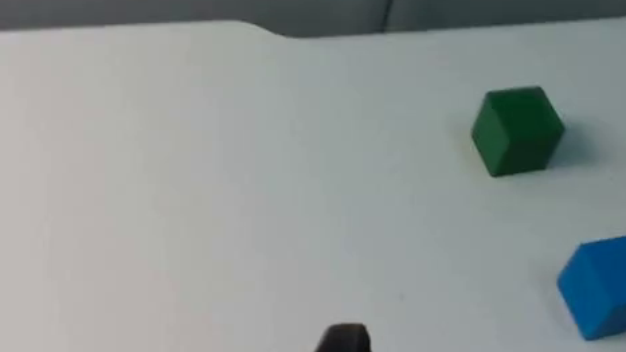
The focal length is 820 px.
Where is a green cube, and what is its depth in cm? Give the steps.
Position in the image: (517, 130)
Edge pixels: (473, 137), (562, 123)
Size in the image = sqrt((562 - 473)**2 + (137 - 123)**2) = 90 px
Real size ~ 7.3 cm
Distance from the camera = focal length * real size / size in the image = 820 * 7.3 / 90 = 66.5 cm
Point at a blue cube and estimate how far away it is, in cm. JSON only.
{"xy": [615, 285], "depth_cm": 53.7}
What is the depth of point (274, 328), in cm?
52.6
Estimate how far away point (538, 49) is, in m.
0.774
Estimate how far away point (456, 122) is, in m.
0.686
